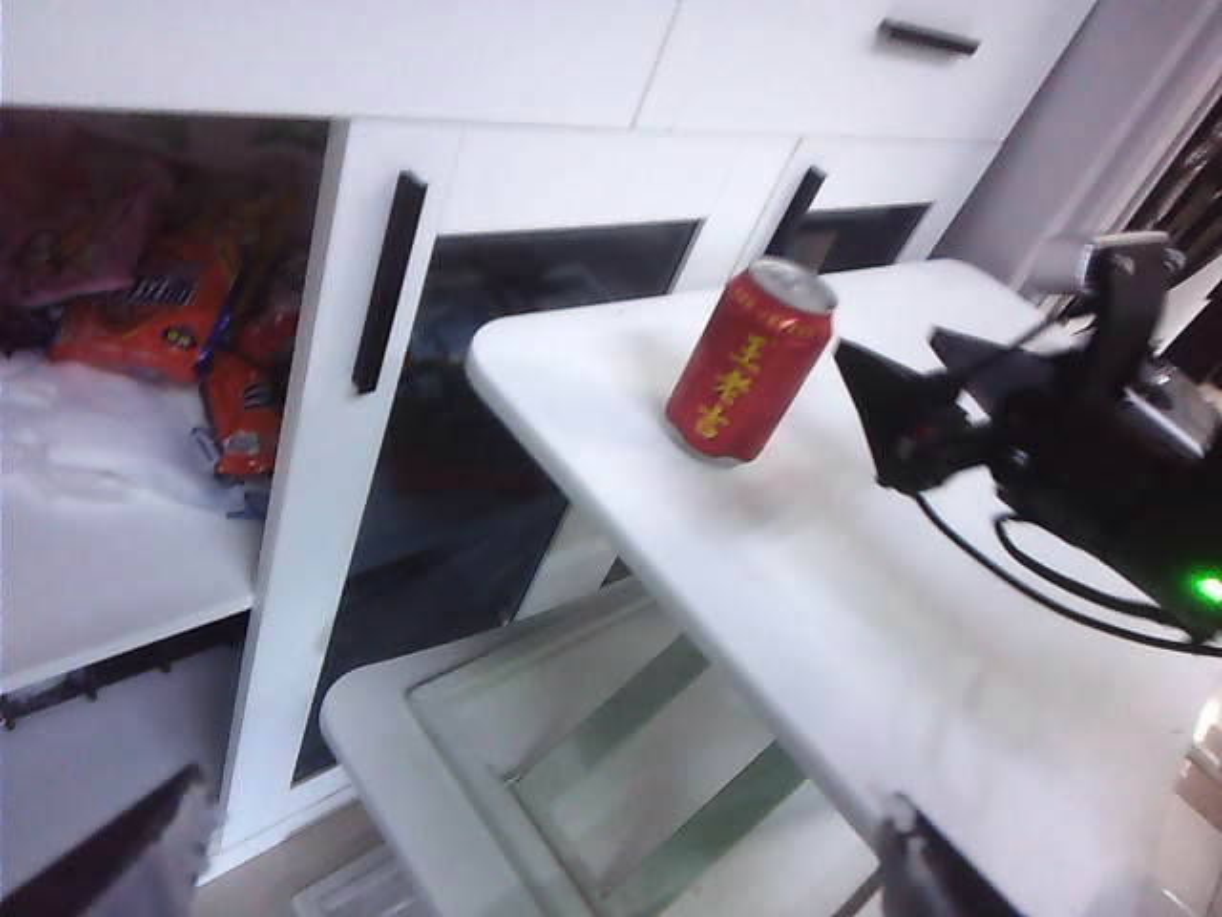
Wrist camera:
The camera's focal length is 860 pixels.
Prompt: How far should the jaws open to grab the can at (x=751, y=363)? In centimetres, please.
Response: 6.2 centimetres.

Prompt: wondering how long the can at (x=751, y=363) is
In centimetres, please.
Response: 12.1 centimetres.

